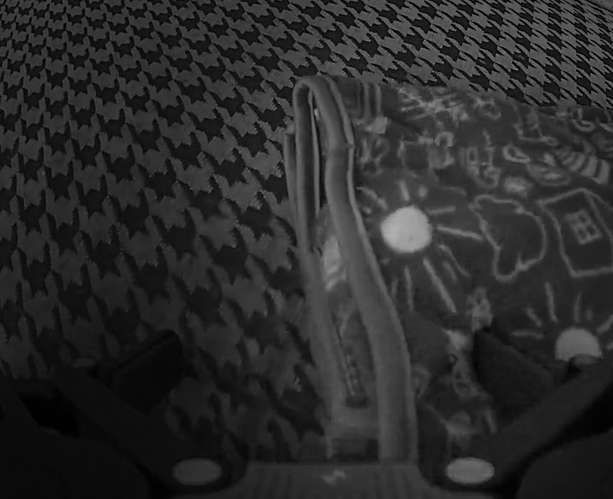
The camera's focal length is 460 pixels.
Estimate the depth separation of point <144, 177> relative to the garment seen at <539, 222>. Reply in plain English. Depth-wise, point <144, 177> exceeds the garment seen at <539, 222> by 0.045 meters.
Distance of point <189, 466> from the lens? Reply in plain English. From the viewpoint of this photo, point <189, 466> is 0.064 meters away.
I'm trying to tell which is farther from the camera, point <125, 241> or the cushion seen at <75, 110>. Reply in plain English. Depth comparison of point <125, 241> and the cushion seen at <75, 110>: the farther is the cushion seen at <75, 110>.
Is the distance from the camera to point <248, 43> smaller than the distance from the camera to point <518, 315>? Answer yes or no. no
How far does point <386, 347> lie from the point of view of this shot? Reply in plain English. The depth of point <386, 347> is 0.131 meters.
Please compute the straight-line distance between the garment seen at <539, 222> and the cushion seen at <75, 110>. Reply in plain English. Going straight from the garment seen at <539, 222> to the cushion seen at <75, 110> covers 0.244 meters.
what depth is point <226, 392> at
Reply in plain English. Point <226, 392> has a depth from the camera of 0.152 meters.
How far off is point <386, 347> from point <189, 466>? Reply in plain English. Measured in 3D, the distance from point <189, 466> to point <386, 347> is 0.079 meters.
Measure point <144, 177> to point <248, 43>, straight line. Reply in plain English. The distance from point <144, 177> to point <248, 43> is 0.125 meters.
